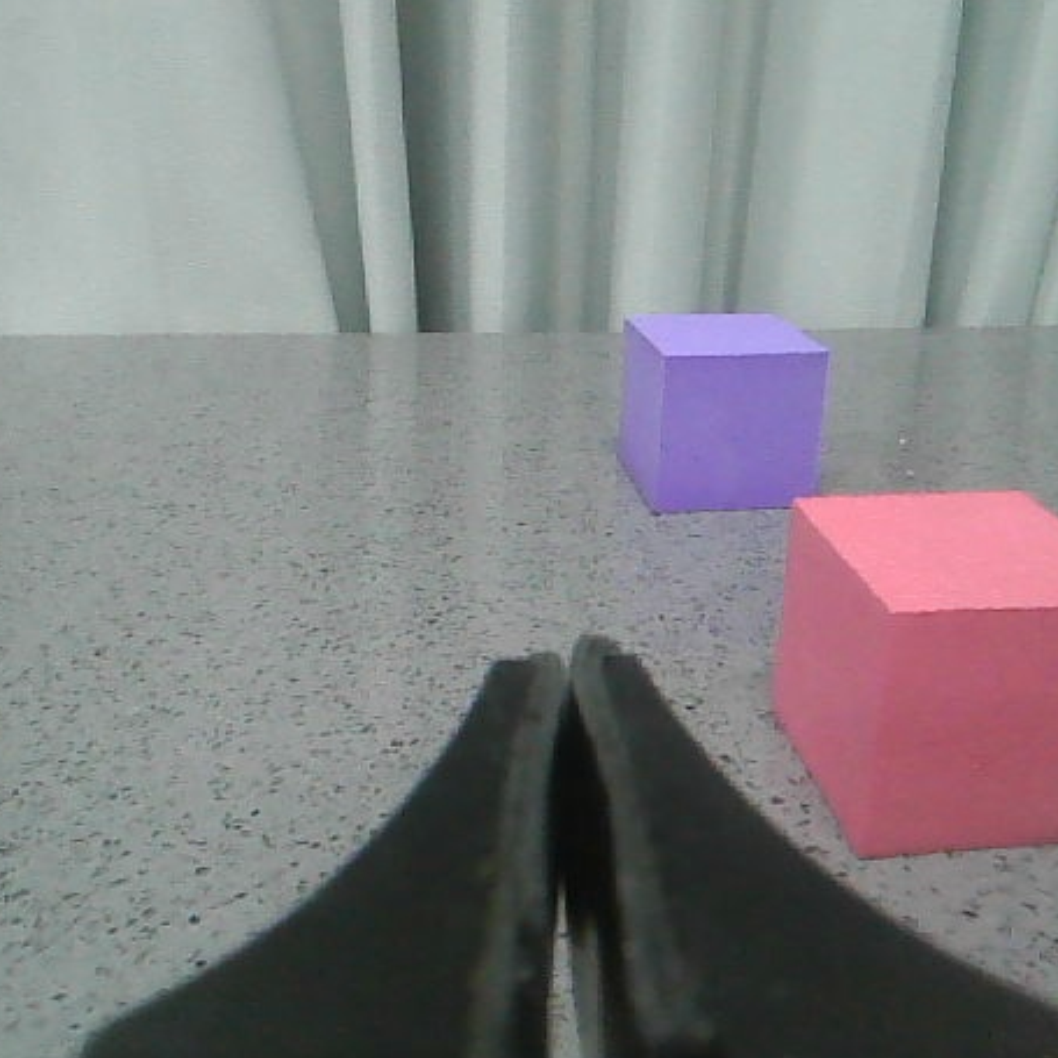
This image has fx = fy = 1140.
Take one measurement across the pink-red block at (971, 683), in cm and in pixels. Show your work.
Actual span ~ 8.1 cm
Endpoints: (971, 494), (971, 847)
Span in pixels = 847 - 494 = 353 px
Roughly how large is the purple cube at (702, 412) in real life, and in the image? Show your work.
Actual span ~ 7.7 cm
Endpoints: (622, 412), (821, 412)
Span in pixels = 821 - 622 = 199 px
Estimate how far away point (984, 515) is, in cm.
26.8
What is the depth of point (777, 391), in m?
0.403
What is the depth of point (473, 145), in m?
0.636
